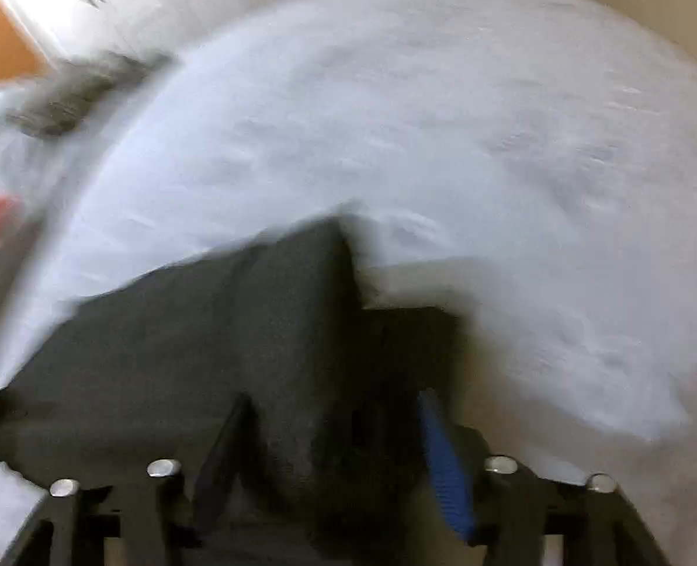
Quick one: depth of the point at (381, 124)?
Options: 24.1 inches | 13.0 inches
13.0 inches
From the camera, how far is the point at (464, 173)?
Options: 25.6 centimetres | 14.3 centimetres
25.6 centimetres
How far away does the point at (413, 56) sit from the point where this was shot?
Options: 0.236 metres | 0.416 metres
0.416 metres
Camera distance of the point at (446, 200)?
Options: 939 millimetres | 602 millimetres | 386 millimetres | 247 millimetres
247 millimetres
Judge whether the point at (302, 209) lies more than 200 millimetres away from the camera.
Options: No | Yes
Yes
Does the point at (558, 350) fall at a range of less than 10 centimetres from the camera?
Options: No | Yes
No
